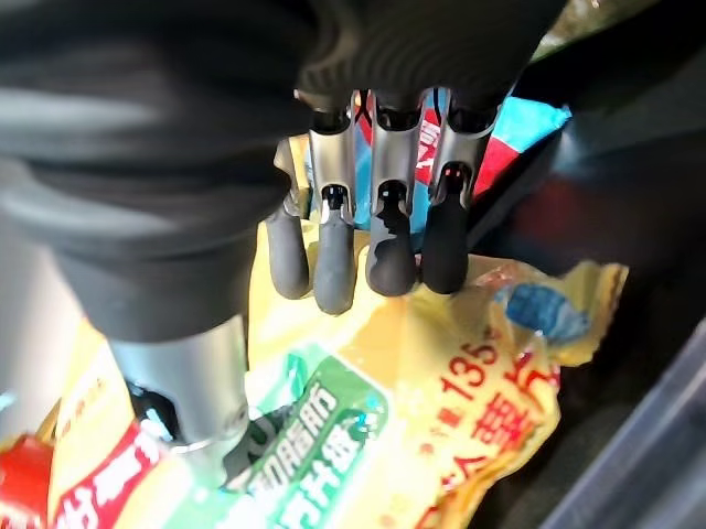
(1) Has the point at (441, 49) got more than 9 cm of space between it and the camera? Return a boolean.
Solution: false
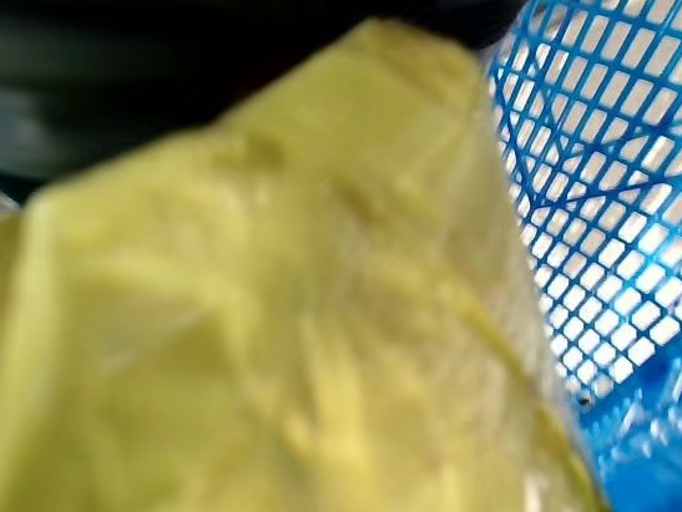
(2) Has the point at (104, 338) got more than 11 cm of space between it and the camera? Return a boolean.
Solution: false
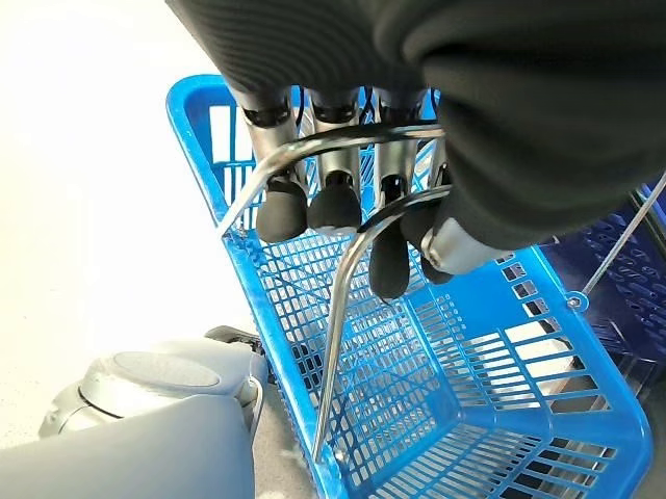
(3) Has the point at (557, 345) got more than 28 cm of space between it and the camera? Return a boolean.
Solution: true
